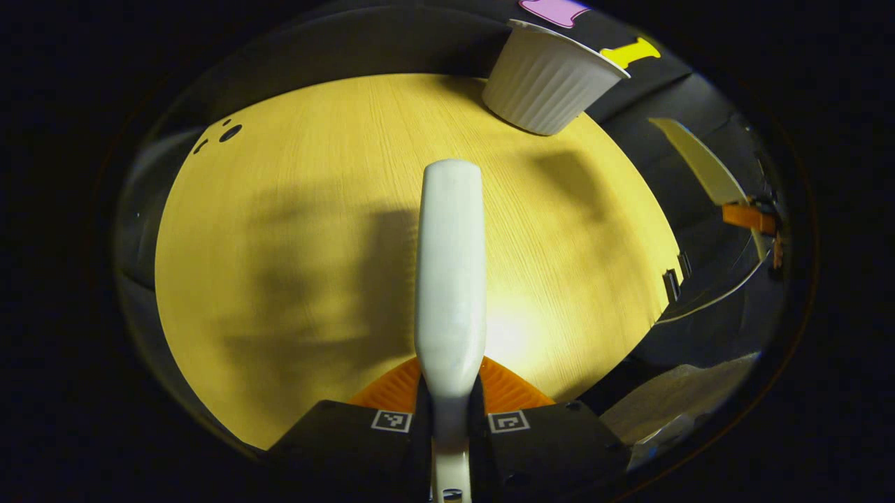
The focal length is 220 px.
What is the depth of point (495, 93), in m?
0.281
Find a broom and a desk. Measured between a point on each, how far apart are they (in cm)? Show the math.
Broom: pixel (451, 279), depth ≈ 10.2 cm
Desk: pixel (279, 245), depth ≈ 17.8 cm
Difference across the image ≈ 17.1 cm
Depth difference = 17.8 − 10.2 = 7.6 cm
Distance = √(difference across the image² + depth difference²) = √(17.1² + 7.6²) = 18.7 cm
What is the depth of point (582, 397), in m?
0.204
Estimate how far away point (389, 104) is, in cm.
27.0
